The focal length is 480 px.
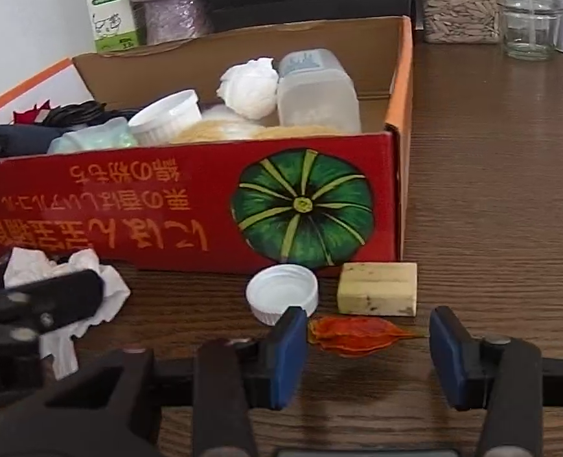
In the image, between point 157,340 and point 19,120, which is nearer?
point 157,340

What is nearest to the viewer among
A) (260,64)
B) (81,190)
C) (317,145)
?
(317,145)

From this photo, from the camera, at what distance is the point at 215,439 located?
64 mm

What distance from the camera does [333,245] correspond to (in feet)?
0.655

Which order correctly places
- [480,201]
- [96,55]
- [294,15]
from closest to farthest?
1. [480,201]
2. [96,55]
3. [294,15]

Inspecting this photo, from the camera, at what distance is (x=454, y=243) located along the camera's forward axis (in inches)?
8.67

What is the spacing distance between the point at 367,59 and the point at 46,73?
0.965 ft

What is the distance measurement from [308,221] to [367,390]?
71 millimetres

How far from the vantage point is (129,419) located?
6.9 centimetres

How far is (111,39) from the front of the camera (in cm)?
66.2

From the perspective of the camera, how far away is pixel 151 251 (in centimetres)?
22.8

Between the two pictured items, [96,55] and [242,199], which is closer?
[242,199]

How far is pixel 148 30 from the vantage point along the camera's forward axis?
0.638 metres

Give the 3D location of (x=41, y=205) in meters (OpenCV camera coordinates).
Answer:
(-0.125, -0.010, 0.227)

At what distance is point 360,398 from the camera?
0.527ft

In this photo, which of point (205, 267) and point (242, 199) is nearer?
point (242, 199)

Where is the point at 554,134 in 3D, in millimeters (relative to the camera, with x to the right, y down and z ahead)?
(191, -66, 297)

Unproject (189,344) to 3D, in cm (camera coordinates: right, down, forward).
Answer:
(-3.9, 4.8, 19.6)

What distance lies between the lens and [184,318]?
8.26 inches

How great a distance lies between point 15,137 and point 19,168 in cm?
3.7

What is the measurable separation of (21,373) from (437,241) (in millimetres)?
187

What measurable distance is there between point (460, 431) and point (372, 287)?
68 millimetres

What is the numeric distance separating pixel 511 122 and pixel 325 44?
6.26 inches
